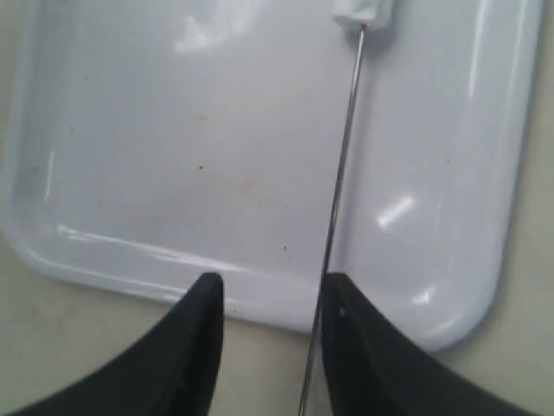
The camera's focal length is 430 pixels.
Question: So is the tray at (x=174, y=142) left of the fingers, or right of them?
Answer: left

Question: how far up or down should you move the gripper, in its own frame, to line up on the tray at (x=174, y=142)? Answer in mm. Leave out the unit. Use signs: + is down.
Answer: -28

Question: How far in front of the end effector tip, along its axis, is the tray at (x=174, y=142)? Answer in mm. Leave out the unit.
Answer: 74

